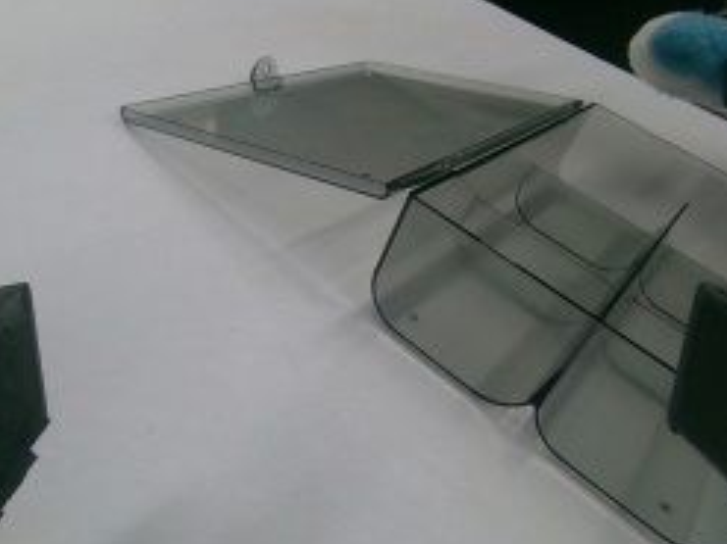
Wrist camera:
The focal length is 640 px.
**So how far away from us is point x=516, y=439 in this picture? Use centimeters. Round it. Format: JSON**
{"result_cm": 19}

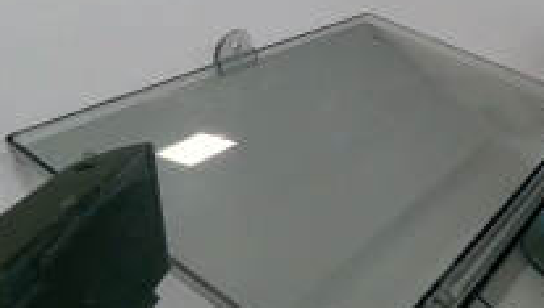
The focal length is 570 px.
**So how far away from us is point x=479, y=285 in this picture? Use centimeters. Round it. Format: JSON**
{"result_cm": 13}

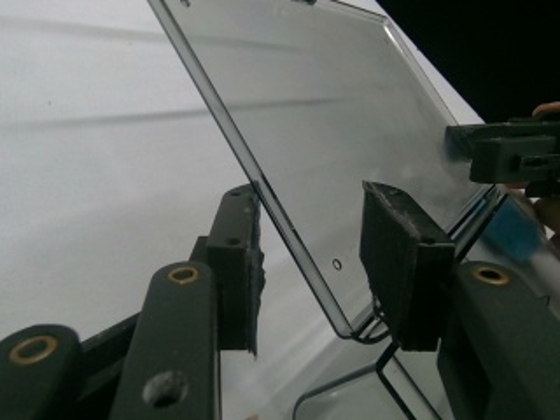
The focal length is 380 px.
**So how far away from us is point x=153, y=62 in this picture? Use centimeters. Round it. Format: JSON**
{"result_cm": 18}

